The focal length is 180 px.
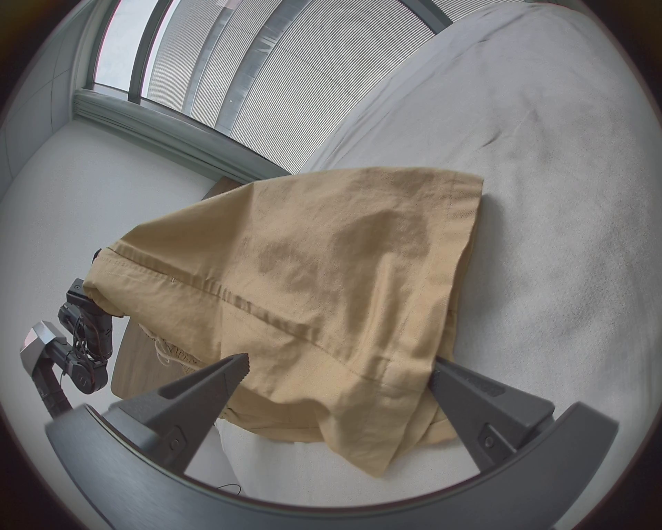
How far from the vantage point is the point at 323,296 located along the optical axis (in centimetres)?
10.6

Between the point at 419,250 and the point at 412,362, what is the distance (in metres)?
0.059

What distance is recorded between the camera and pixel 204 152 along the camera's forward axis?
0.961 metres

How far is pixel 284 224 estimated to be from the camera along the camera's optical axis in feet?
0.455

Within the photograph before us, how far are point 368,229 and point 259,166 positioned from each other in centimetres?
132.5

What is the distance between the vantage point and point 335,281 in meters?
0.102

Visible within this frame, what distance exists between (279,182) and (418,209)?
13.4 cm

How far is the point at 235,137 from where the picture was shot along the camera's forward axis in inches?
41.01

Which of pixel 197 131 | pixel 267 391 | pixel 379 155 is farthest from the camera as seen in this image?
pixel 197 131

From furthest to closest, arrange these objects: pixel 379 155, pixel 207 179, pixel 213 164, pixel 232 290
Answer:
pixel 207 179, pixel 213 164, pixel 379 155, pixel 232 290

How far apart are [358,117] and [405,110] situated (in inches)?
13.87

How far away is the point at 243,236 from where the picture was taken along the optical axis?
0.181 metres

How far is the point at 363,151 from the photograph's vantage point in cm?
32.0

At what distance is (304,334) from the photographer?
107 millimetres

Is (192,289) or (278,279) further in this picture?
(192,289)

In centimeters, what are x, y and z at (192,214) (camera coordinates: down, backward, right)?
(-6.2, -18.0, -16.9)

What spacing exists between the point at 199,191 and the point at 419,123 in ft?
4.790

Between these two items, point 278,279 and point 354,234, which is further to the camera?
point 278,279

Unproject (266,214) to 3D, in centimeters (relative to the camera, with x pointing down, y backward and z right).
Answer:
(-4.9, -16.3, -6.2)

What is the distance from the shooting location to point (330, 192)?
12.8cm

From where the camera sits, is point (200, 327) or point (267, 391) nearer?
point (267, 391)

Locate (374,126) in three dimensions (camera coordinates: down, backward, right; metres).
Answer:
(-0.315, -0.336, 0.099)

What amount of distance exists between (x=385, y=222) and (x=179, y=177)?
1.614 m
